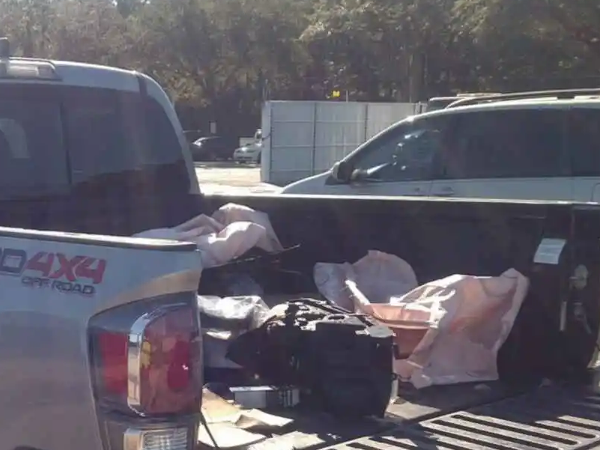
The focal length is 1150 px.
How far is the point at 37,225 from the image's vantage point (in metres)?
4.73

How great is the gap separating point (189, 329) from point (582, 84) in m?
28.4

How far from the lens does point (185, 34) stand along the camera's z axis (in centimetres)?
4916

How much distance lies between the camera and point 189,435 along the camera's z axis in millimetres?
2905

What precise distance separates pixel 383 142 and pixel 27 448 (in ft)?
25.0

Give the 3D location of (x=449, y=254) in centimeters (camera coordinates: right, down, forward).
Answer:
(56, 12, 447)

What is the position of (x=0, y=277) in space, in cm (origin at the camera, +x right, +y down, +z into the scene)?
(-82, 14, 311)

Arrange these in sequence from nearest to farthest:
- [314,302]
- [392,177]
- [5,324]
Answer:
1. [5,324]
2. [314,302]
3. [392,177]

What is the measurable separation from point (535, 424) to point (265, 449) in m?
0.95

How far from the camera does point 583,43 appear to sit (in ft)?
96.4

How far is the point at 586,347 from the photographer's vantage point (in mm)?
4191

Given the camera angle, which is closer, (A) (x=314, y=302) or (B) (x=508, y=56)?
(A) (x=314, y=302)

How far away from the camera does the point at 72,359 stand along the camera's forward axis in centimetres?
287

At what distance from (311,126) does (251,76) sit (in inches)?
927

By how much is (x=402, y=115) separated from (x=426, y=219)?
25.7 m

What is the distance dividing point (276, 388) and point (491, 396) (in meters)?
0.78

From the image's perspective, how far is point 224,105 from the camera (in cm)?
5348

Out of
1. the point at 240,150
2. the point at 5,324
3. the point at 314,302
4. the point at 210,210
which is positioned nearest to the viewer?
the point at 5,324

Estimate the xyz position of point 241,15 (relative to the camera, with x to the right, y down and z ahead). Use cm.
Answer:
(-248, -860, 4860)

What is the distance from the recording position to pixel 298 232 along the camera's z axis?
15.9 feet

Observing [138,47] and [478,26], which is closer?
[478,26]

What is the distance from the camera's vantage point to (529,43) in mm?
30582

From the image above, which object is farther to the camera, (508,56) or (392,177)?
(508,56)
